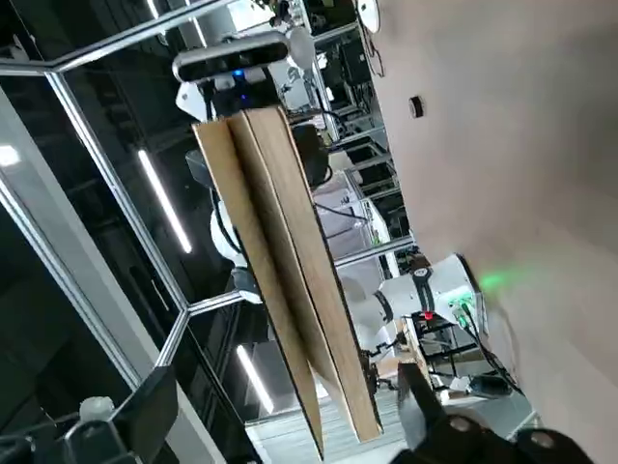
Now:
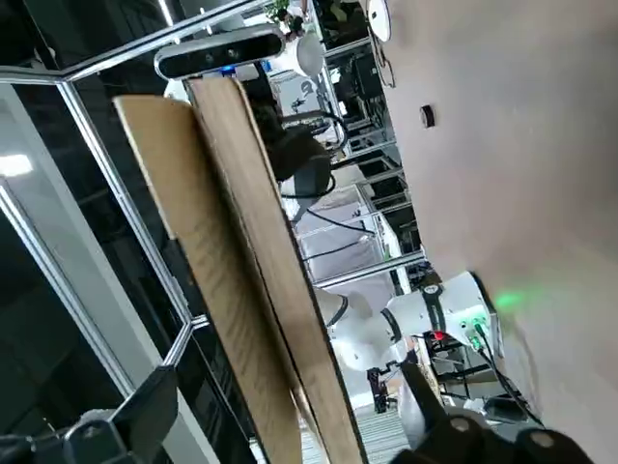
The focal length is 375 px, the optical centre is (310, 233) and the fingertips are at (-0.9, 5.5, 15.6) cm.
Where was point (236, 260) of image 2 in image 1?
[270, 259]
